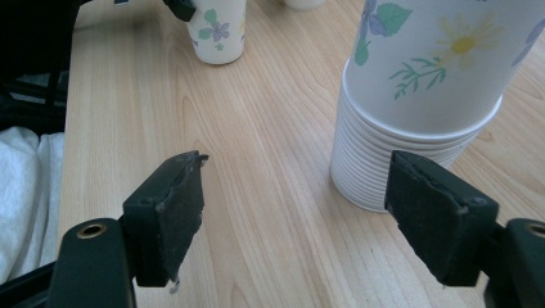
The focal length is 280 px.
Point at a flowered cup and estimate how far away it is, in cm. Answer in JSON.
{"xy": [216, 22], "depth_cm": 25.9}
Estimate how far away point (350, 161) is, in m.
0.167
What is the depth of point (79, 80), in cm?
31.7
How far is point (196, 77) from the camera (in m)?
0.296
